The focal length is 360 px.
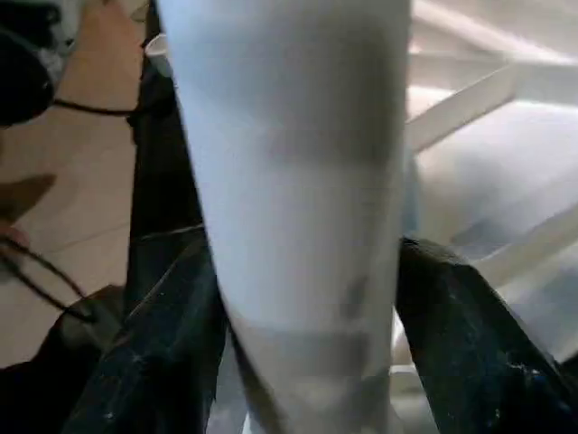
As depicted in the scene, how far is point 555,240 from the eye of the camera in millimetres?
174

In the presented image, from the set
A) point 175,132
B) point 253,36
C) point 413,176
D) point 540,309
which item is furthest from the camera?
point 175,132

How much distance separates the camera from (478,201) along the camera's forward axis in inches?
7.93

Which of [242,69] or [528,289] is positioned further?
[528,289]

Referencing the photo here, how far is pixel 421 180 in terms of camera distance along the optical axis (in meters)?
0.220

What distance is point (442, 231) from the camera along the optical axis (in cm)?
19.4

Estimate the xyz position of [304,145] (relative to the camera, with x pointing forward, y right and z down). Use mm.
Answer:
(48, 2, -11)

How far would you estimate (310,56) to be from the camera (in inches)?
1.70

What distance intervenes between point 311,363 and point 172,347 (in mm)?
26

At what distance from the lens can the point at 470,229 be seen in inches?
7.52

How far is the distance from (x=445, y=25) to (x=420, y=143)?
15.1 cm

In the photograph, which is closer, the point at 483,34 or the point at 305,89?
the point at 305,89

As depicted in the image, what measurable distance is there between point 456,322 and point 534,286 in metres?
0.129

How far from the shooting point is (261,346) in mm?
68

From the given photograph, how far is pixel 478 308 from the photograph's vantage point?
65 millimetres

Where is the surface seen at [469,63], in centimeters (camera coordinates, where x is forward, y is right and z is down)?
(27.6, 13.8, -12.6)

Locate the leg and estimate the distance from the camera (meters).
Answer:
(298, 226), 0.054 meters
